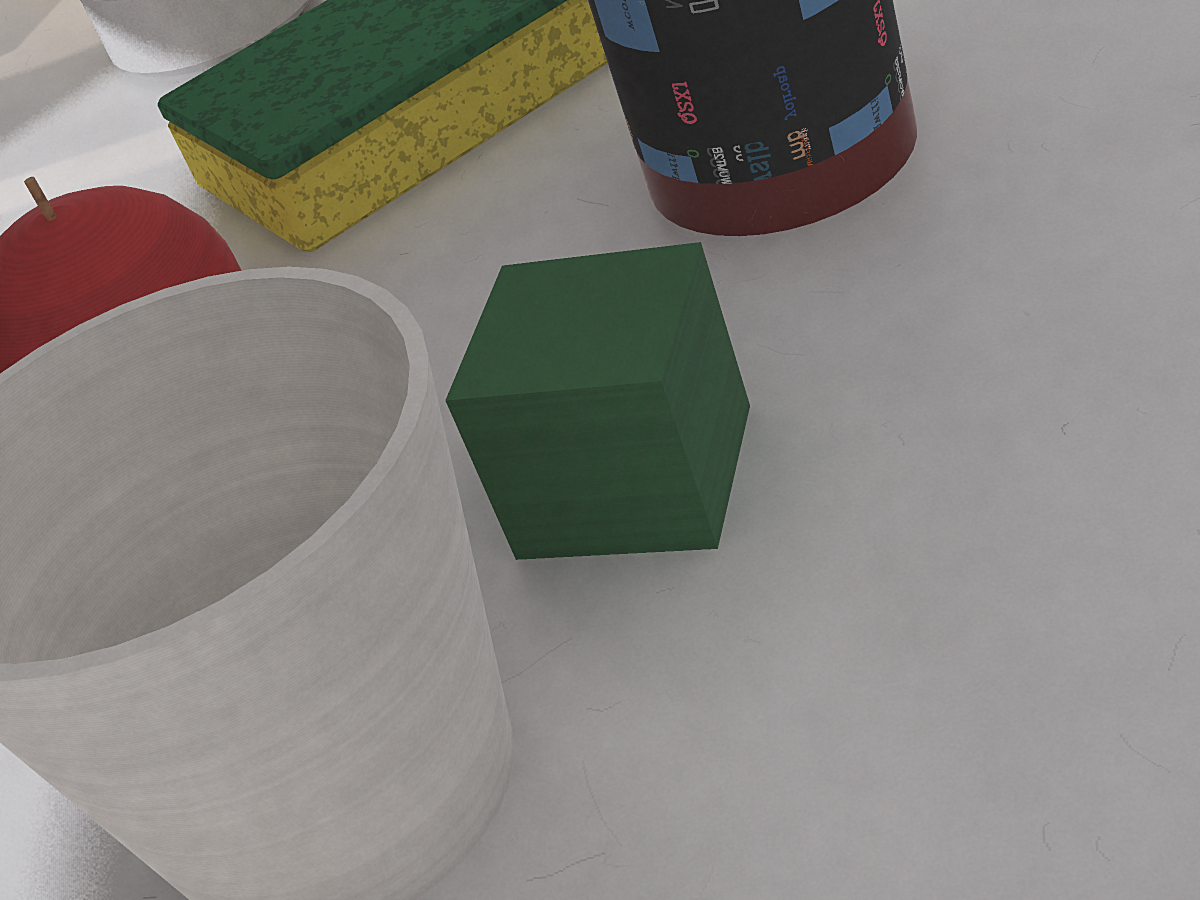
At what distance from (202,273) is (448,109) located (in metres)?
0.110

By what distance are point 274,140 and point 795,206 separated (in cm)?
14.2

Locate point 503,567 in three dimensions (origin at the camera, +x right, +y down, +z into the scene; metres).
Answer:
(-0.019, 0.023, 0.345)

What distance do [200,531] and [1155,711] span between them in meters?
0.168

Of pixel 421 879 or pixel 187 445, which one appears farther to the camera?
pixel 187 445

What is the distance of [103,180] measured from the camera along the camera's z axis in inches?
21.08

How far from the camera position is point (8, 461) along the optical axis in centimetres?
29.0

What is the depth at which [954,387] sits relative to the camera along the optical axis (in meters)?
0.347

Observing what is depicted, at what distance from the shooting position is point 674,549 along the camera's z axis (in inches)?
13.13

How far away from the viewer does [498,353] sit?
0.326 metres

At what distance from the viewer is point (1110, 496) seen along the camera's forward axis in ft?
1.023

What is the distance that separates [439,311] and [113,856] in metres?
0.161

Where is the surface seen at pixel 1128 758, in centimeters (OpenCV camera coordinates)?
(8.2, 4.8, 26.8)

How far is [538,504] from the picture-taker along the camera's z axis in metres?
0.333

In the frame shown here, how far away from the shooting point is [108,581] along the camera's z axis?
305 mm

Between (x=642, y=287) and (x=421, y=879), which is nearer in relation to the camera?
(x=421, y=879)

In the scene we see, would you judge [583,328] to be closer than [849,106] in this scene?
Yes

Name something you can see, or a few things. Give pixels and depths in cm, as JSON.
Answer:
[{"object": "cube", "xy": [604, 404], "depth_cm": 31.2}]
